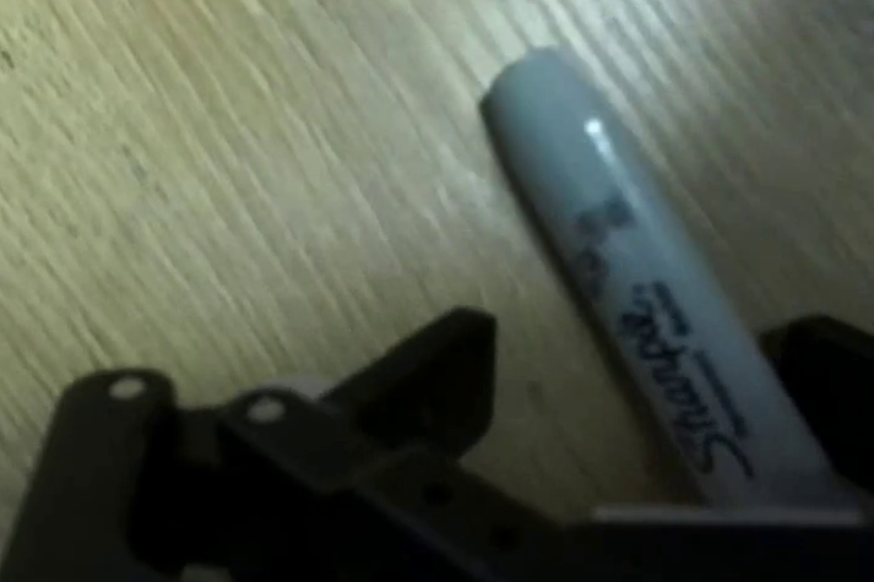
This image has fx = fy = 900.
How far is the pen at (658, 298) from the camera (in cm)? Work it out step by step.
Physical span ≈ 2.0 cm
Endpoints: (601, 334), (710, 267)
Span in pixels = sqrt((710 - 601)^2 + (334 - 267)^2) = 128 px
Distance from the camera = focal length * physical span / span in pixels = 900 * 2.0 / 128 = 14.1 cm
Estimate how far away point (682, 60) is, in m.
0.152
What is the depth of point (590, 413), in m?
0.151
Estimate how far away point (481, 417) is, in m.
0.141
